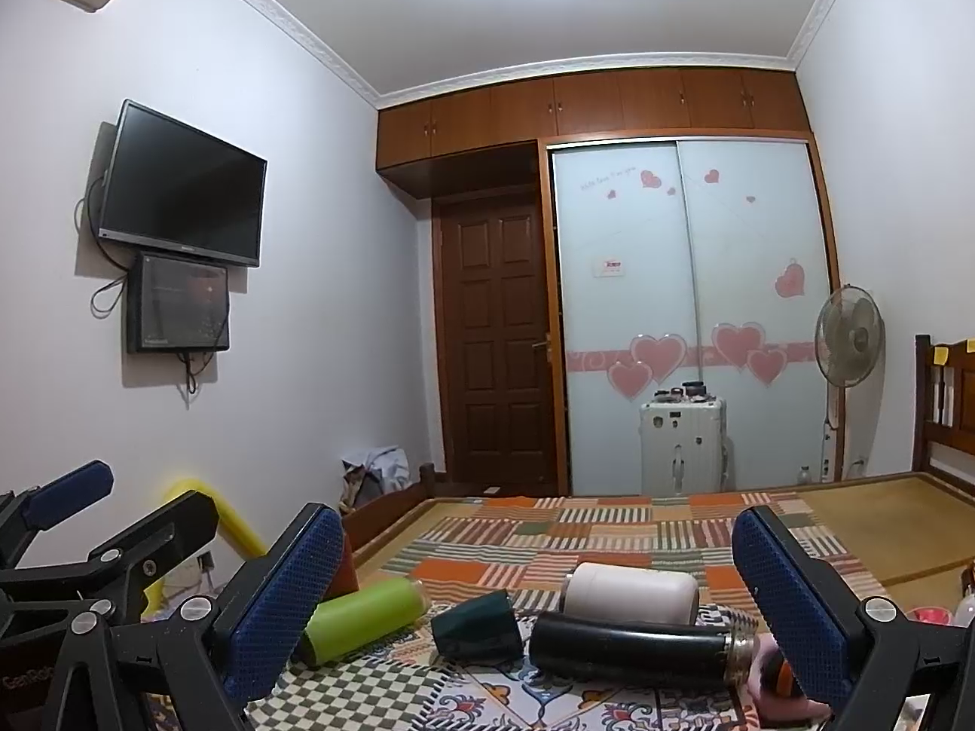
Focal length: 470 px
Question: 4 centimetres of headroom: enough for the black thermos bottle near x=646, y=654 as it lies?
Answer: No

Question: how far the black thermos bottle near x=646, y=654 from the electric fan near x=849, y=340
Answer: 175.2 centimetres

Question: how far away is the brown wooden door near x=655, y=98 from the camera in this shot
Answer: 214.5 centimetres

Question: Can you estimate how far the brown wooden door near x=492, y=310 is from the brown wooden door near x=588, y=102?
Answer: 144.9 centimetres

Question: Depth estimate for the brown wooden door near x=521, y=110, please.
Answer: 228.5 centimetres

